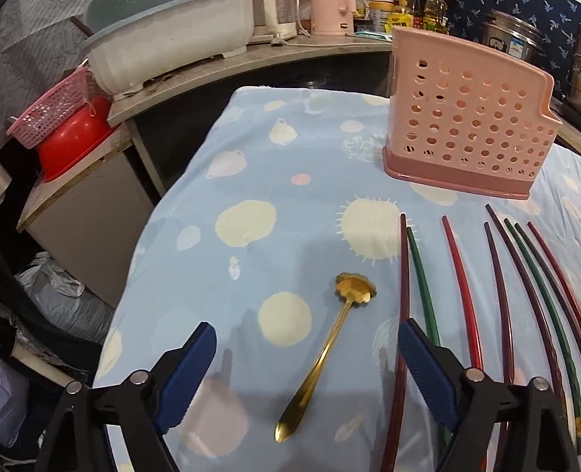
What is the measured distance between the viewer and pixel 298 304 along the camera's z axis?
6.51 inches

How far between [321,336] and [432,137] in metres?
0.195

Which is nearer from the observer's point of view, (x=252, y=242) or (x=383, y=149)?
(x=252, y=242)

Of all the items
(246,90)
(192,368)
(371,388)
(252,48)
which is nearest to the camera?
(192,368)

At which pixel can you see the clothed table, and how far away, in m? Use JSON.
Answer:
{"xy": [262, 179], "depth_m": 0.253}

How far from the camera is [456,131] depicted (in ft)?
0.604

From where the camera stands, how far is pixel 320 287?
0.561ft

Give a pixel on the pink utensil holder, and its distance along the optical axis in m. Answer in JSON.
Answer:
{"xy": [469, 137], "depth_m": 0.184}

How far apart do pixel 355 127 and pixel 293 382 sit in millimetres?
293

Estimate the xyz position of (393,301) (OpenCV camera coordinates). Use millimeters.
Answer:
(68, 43, 159)

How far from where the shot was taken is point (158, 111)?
1.430ft

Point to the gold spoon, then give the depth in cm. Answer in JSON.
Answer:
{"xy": [325, 352], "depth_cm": 14.2}

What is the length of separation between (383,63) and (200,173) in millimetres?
729

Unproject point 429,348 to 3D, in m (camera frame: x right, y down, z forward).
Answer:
(0.052, 0.042, 0.081)

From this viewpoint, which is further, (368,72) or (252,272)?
(368,72)

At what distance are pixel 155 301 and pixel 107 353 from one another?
0.062 m

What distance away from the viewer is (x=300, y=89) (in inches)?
14.53

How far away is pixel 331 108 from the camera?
330 mm

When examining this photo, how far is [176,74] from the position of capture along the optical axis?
1.522 feet

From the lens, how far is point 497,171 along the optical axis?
0.196m
